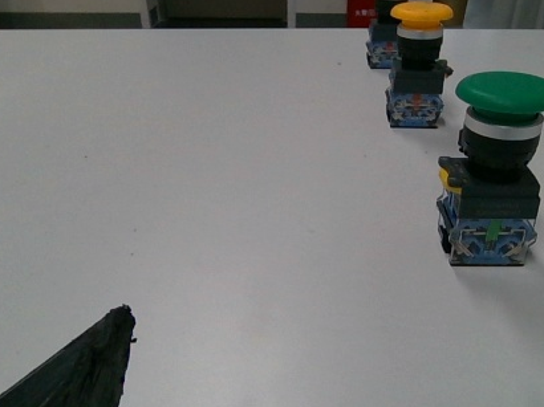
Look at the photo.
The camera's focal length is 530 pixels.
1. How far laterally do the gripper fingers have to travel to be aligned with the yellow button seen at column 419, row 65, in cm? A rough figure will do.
Right 7 cm
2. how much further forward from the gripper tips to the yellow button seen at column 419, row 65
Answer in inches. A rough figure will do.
~10 in
